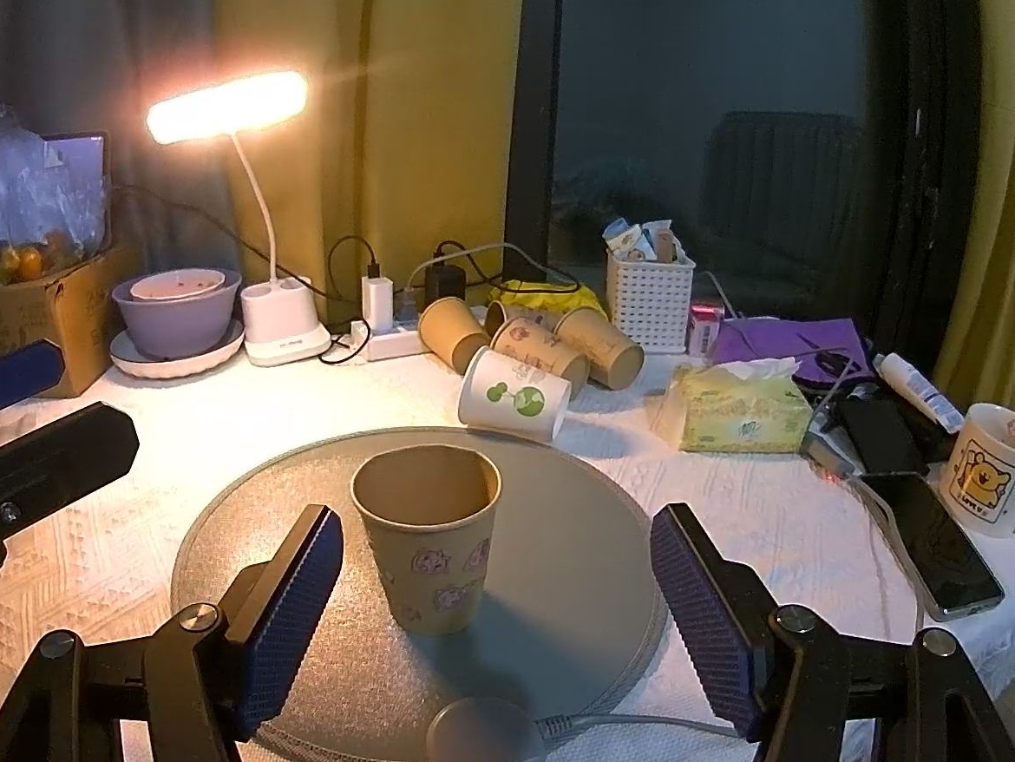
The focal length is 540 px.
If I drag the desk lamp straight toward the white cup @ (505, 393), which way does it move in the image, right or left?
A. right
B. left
A
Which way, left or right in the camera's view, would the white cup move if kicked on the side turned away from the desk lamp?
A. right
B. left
B
